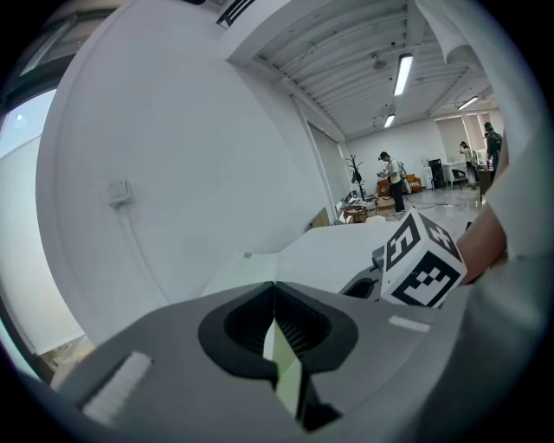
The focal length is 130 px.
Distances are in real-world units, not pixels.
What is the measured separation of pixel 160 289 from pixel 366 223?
3.254 feet

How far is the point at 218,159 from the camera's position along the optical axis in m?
0.613

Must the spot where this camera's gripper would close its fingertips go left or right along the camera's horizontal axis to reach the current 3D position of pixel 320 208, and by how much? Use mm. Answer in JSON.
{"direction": "right", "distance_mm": 531}

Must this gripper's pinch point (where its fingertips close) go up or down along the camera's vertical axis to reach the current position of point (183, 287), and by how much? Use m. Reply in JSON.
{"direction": "down", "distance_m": 0.225}

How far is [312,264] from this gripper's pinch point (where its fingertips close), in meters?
0.418

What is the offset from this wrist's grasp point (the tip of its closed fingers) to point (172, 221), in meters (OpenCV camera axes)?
(-0.406, -0.042, 0.328)

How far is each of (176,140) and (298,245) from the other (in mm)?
805

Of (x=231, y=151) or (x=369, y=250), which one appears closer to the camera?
(x=369, y=250)

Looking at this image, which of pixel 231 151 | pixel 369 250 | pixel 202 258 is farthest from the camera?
pixel 231 151

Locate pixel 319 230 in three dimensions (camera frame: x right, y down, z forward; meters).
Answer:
(0.290, 0.078, 0.793)

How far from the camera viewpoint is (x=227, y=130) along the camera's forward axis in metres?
0.667

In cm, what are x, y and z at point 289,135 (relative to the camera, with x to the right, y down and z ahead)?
(16.1, -85.4, 120.3)

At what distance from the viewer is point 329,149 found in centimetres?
289.4

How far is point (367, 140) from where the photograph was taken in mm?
3689

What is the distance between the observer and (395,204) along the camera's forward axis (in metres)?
2.254

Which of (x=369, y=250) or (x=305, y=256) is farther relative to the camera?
(x=305, y=256)

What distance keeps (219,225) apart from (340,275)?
0.530 m

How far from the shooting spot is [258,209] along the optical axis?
30.06 inches

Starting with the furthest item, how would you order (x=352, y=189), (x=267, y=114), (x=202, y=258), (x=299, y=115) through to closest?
(x=352, y=189)
(x=299, y=115)
(x=267, y=114)
(x=202, y=258)

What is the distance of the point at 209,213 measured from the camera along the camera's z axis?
0.554 meters

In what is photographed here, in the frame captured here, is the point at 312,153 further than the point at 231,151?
Yes

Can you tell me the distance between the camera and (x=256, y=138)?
2.752 feet

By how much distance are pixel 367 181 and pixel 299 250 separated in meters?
4.888

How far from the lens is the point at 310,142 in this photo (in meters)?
1.606

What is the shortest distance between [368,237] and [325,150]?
267.5 centimetres

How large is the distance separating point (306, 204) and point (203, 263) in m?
0.989

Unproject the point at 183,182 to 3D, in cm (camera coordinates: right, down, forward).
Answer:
(-38.6, -15.5, 48.0)
